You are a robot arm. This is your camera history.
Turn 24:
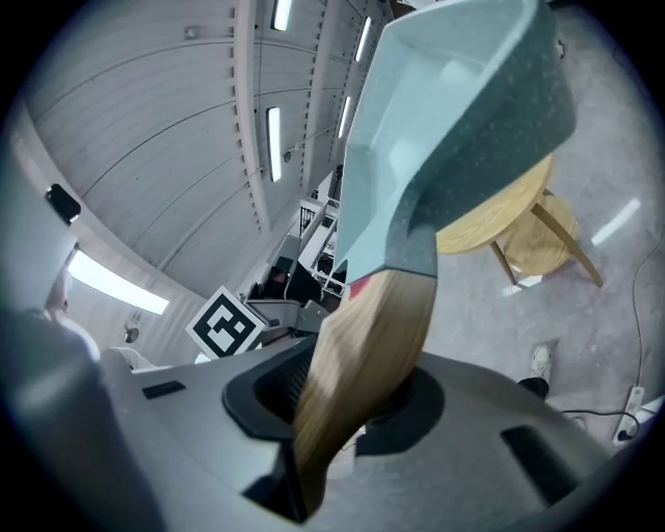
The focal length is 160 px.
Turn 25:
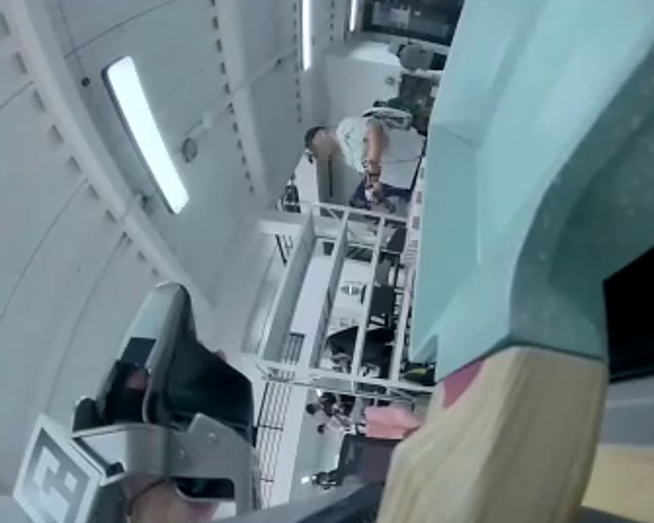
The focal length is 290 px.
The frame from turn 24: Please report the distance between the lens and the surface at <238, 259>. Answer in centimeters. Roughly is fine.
316 centimeters
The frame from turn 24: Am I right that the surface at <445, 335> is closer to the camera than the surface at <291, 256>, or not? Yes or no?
no
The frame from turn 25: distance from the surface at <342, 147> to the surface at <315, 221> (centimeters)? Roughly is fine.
193 centimeters
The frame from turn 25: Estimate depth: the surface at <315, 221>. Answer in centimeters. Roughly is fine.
419 centimeters
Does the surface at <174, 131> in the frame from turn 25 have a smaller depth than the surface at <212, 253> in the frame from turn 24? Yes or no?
no
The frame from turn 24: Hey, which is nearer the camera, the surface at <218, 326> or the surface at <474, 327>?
the surface at <218, 326>
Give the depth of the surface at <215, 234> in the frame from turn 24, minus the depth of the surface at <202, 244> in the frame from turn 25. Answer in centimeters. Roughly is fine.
-136 centimeters
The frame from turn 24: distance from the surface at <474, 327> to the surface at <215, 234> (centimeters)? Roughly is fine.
332 centimeters
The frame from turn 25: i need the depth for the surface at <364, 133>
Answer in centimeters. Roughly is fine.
214 centimeters
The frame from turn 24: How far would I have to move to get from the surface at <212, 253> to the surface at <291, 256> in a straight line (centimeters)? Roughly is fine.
293 centimeters
